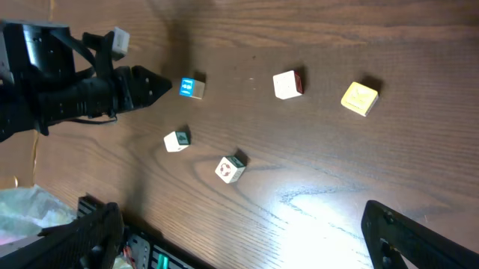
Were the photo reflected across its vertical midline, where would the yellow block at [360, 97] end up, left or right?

left

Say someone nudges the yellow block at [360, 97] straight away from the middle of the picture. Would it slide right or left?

right

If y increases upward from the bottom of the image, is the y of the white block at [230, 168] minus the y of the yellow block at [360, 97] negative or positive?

negative

